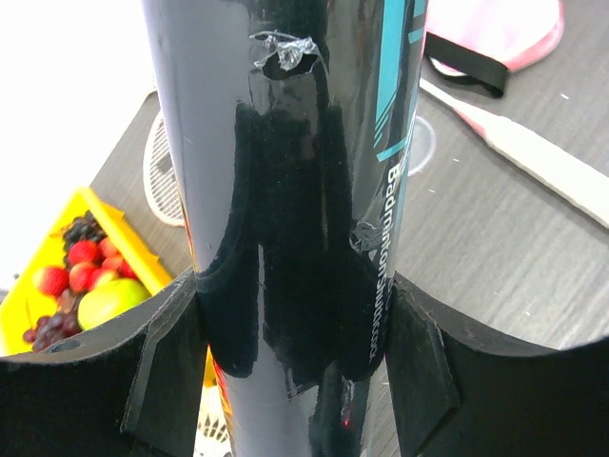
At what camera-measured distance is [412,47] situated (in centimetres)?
7.6

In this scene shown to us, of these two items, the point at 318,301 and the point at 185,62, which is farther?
the point at 318,301

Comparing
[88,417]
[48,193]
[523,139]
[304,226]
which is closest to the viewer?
[88,417]

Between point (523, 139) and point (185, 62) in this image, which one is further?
point (523, 139)

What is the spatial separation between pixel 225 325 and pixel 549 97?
0.33m

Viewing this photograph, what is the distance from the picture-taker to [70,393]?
2.15 inches

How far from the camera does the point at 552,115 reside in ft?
0.98

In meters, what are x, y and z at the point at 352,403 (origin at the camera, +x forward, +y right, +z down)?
(0.125, 0.016, 0.058)

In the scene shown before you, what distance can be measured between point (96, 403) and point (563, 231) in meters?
0.31

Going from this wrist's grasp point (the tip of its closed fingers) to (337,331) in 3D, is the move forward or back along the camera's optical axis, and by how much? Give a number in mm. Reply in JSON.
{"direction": "back", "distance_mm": 45}

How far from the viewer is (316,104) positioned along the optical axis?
0.07 meters

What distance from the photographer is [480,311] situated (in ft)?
0.94

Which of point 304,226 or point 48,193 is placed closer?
point 304,226

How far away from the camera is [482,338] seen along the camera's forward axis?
78mm

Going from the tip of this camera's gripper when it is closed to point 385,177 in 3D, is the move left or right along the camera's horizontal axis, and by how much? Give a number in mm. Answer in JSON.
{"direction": "right", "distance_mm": 22}

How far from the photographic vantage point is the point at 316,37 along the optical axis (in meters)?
0.07

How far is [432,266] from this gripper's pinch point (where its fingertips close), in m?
0.20

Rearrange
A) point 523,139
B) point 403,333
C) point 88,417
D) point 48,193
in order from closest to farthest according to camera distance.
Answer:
point 88,417 → point 403,333 → point 523,139 → point 48,193

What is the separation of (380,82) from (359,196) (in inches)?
0.97

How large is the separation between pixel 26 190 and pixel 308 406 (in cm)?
69.4

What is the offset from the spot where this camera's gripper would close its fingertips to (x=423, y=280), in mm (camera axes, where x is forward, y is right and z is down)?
(166, 103, 24)

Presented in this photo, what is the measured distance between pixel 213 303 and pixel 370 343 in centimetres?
4.9

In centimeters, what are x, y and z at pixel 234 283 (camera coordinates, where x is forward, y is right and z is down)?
(9.8, -1.9, 1.4)

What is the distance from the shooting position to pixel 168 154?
1.792 ft

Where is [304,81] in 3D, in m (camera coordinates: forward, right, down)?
(0.069, 0.000, -0.028)

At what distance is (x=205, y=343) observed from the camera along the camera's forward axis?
12.7 centimetres

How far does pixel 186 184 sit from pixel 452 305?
26.3 cm
